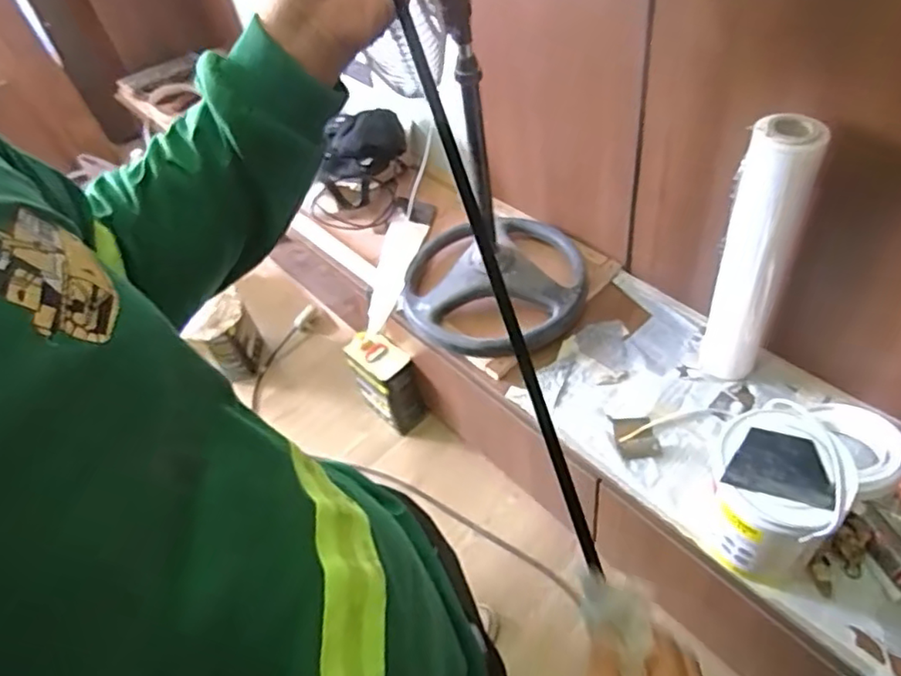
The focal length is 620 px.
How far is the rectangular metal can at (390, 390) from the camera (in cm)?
154.7
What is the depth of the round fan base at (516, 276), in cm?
132.6
